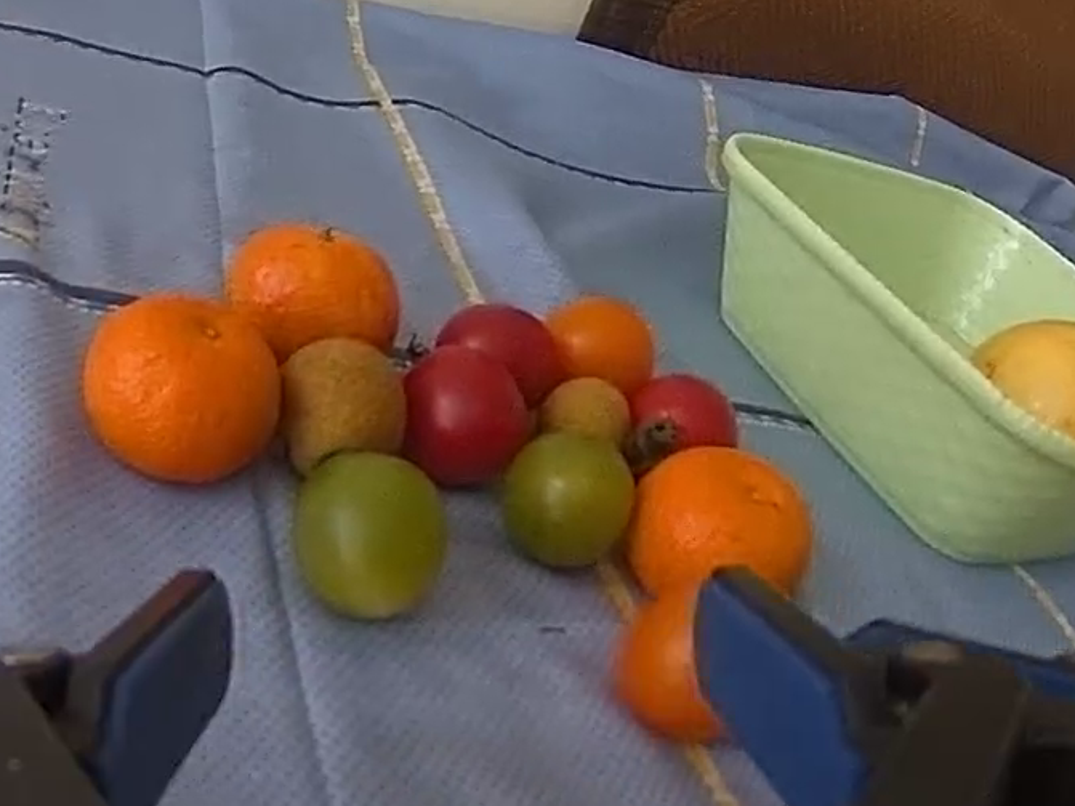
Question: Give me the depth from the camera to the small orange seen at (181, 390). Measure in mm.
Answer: 218 millimetres

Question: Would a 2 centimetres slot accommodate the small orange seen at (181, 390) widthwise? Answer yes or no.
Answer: no

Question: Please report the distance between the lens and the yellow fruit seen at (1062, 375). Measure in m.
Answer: 0.333 metres

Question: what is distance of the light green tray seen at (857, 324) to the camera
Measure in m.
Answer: 0.330 metres

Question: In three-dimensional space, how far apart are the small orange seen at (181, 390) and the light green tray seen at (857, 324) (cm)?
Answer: 19.8 centimetres

